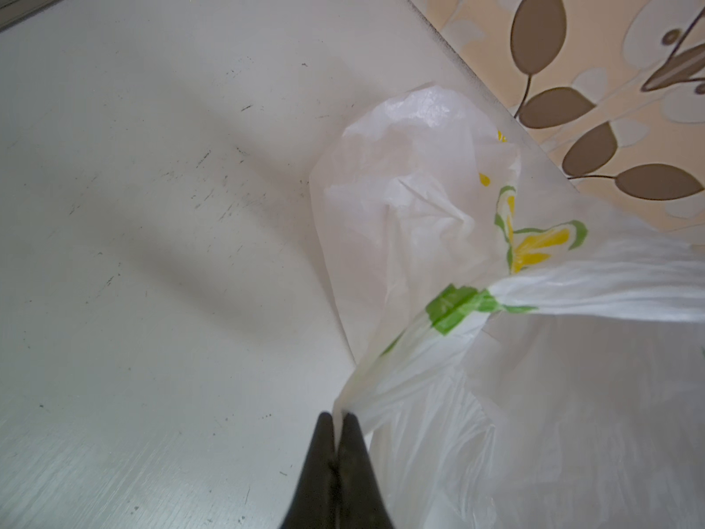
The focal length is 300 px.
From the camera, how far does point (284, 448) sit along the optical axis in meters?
0.23

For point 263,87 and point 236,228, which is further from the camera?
point 263,87

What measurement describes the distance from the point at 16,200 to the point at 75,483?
0.559 feet

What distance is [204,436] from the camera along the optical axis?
20.3 cm

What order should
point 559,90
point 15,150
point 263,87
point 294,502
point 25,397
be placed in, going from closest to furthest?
point 294,502, point 25,397, point 15,150, point 263,87, point 559,90

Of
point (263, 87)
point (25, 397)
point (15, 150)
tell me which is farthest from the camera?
point (263, 87)

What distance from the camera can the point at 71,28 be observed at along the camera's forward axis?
0.724 feet

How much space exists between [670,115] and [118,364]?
735mm

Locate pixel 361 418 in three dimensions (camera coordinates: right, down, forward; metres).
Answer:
(0.003, 0.044, 0.091)

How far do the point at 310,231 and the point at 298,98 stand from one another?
0.14 metres

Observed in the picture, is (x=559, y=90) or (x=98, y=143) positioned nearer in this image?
(x=98, y=143)

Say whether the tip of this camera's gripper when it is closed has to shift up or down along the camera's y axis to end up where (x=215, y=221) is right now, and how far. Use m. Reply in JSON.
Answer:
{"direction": "up", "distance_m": 0.084}

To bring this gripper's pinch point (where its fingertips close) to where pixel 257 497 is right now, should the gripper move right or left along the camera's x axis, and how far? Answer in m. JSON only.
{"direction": "left", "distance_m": 0.064}

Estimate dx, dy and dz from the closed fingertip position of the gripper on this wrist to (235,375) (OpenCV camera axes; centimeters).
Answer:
(-8.5, 2.9, 12.7)

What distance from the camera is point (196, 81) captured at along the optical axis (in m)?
0.26

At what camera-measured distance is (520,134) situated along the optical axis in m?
0.52

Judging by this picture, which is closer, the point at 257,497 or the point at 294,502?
the point at 294,502

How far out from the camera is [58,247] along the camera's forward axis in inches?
7.36

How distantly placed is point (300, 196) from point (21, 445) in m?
0.24

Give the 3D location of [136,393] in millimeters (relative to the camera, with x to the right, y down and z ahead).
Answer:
(-144, 81, 190)

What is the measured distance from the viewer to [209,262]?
23.0 centimetres

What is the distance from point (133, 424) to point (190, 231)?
0.13 meters

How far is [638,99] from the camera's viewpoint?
0.46 meters

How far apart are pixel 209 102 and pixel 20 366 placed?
0.744ft

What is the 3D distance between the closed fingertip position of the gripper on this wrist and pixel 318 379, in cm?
16.4

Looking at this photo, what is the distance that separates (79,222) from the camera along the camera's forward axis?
195mm

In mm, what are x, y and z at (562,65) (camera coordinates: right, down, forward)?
(320, -284, 464)
